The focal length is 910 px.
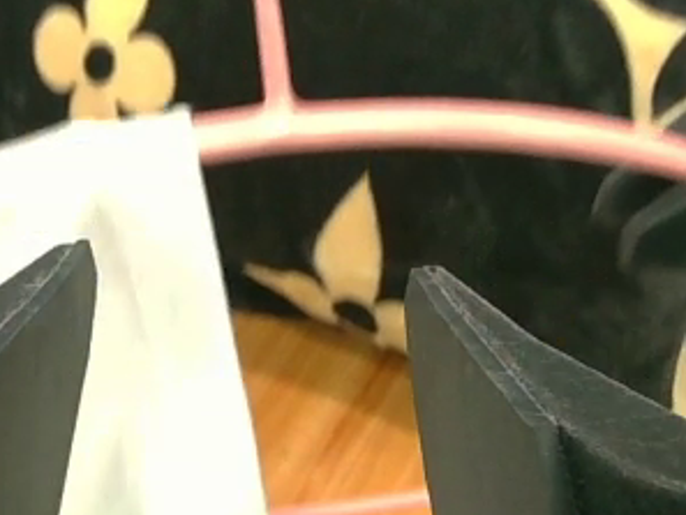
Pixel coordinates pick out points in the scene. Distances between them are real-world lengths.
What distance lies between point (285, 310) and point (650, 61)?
30.3cm

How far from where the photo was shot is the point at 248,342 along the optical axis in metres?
0.64

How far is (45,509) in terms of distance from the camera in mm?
119

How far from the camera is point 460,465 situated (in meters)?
0.11

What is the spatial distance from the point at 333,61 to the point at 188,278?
1.063 ft

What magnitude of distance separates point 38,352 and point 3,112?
1.714ft

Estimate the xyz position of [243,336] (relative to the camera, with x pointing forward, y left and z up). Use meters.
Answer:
(0.646, 0.071, -0.055)

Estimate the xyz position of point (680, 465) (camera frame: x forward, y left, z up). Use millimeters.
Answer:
(72, -25, -15)

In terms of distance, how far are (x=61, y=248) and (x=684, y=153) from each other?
0.14m

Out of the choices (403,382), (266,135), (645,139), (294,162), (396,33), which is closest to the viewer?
(266,135)

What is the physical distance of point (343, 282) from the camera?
21.53 inches

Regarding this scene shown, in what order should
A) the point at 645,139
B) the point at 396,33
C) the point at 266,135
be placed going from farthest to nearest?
the point at 396,33 → the point at 645,139 → the point at 266,135

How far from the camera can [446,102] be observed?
0.47m

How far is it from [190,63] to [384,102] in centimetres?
11.9

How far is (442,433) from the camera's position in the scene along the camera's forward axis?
0.406ft

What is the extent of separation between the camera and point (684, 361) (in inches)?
21.67

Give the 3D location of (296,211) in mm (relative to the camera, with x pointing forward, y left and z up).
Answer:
(526, 28, 28)

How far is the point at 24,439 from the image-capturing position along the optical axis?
0.351 ft

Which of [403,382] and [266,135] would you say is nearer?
[266,135]

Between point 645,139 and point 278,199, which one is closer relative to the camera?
point 645,139

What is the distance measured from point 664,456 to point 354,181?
432 millimetres

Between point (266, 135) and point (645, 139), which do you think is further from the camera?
point (645, 139)

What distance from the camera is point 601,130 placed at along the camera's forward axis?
8.06 inches
